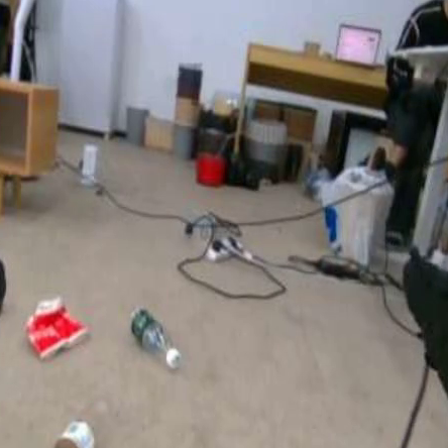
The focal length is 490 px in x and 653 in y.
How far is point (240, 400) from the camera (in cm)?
108.1
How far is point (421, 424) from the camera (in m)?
1.118
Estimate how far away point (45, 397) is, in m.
0.967
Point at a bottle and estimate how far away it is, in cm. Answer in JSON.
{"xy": [147, 331], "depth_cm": 116.7}
